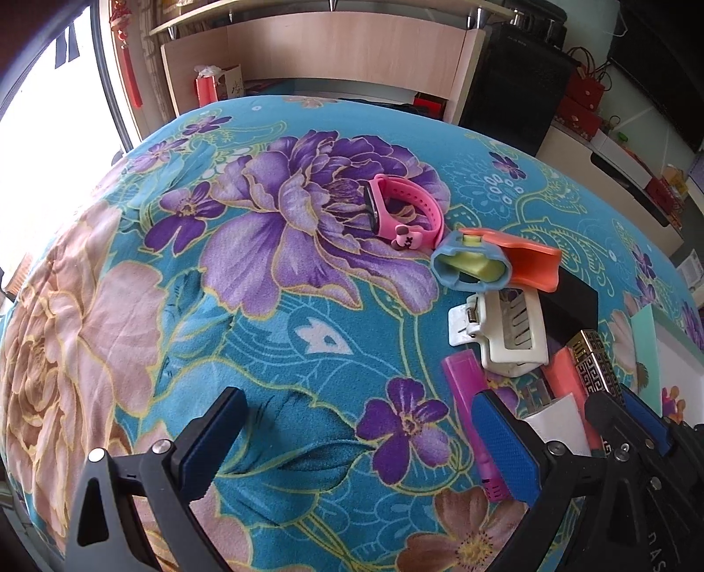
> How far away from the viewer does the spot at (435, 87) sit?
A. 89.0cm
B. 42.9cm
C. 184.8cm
A
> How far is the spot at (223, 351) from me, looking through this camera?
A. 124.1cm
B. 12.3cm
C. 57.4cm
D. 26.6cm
B
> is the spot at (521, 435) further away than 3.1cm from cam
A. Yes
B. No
A
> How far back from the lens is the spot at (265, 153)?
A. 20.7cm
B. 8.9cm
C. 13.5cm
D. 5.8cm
A
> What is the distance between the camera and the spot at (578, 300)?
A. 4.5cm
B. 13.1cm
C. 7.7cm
B
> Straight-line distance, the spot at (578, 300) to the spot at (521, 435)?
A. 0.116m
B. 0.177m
A
